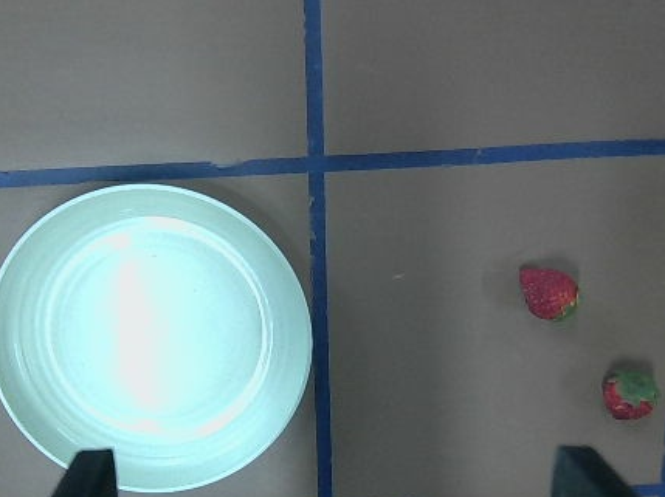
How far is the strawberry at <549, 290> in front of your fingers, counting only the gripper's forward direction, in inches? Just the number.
11.3
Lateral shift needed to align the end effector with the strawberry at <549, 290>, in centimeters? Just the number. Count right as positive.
14.6
